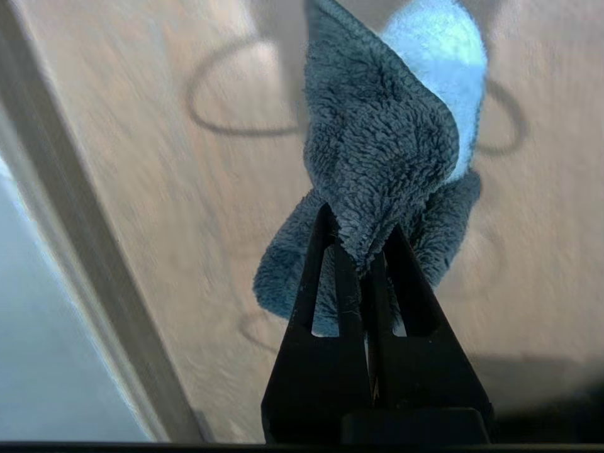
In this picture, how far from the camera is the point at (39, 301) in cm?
40.6
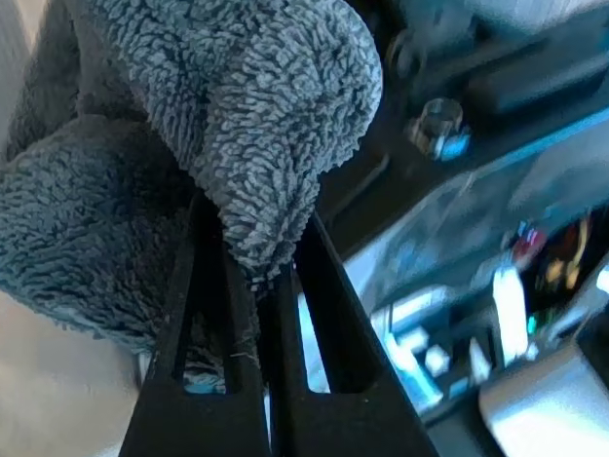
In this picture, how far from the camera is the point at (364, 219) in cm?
34.9
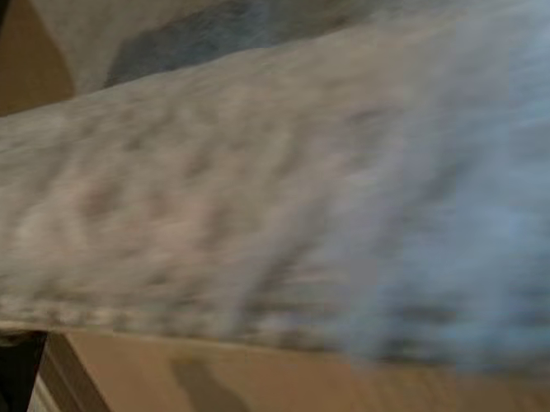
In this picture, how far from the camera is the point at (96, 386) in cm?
73.3
